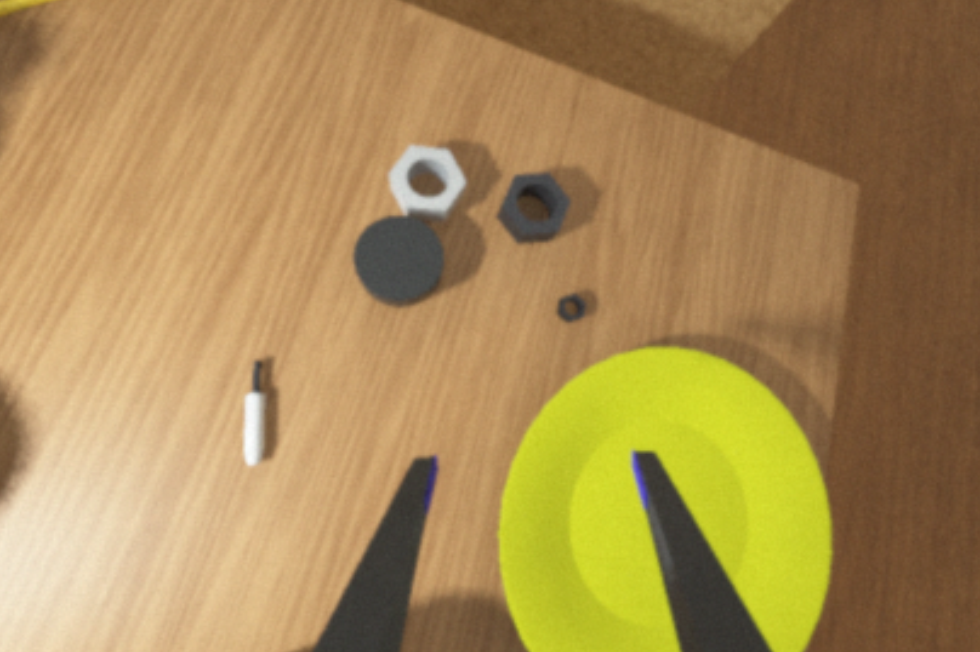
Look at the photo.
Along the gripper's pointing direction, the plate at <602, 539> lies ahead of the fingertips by 81 mm.
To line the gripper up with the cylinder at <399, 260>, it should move 74 mm left and 24 mm up.
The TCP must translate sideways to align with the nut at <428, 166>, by 62 mm left.
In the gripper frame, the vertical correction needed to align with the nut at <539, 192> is 51 mm up.
